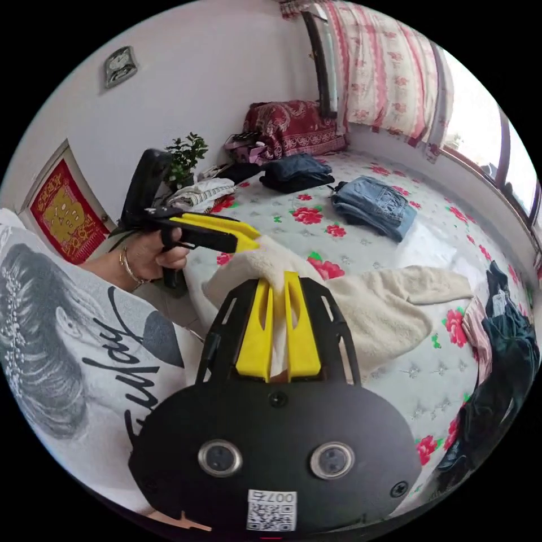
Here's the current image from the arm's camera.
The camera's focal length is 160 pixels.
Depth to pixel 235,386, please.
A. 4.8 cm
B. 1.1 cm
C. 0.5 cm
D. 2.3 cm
A
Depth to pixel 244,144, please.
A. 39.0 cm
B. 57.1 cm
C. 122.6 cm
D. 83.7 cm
C
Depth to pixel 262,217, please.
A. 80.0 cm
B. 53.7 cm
A
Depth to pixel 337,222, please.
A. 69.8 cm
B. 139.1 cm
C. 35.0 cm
A
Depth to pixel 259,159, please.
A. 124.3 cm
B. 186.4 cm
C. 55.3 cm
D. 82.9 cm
A
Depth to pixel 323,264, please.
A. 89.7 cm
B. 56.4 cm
B
